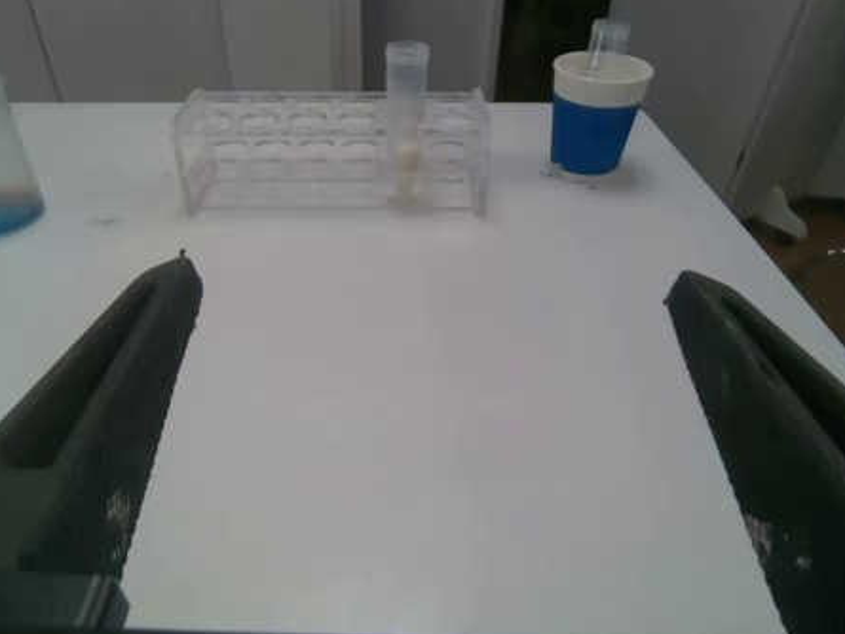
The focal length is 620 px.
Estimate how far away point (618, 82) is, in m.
0.468
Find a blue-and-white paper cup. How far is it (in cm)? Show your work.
Location: (597, 103)
Edge pixels: (598, 173), (604, 61)
Size in the image = sqrt((604 - 598)**2 + (173 - 61)**2) = 112 px
Physical size ~ 9.0 cm
Distance from the camera = focal length * physical size / size in the image = 620 * 9.0 / 112 = 49.8 cm
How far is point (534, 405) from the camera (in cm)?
32.9
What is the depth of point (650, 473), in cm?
29.5
